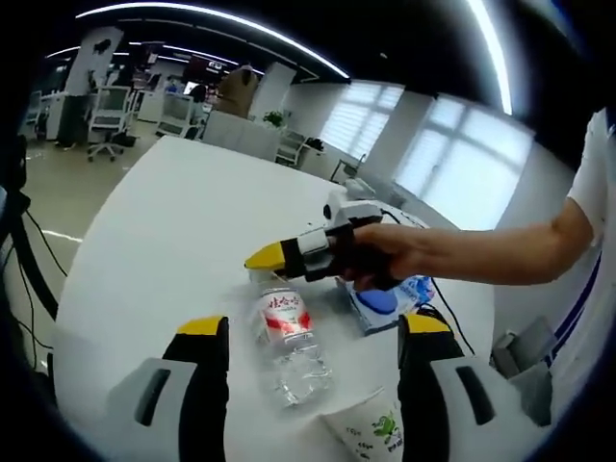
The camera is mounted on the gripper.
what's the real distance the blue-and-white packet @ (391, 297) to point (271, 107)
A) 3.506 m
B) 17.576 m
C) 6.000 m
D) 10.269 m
C)
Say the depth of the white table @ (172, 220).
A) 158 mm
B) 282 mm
B)
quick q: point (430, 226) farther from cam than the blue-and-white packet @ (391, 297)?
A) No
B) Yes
B)
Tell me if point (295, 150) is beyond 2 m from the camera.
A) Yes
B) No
A)
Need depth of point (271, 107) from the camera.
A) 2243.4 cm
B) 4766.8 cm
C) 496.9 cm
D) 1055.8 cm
C)
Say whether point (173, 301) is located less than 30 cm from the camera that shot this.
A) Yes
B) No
A)
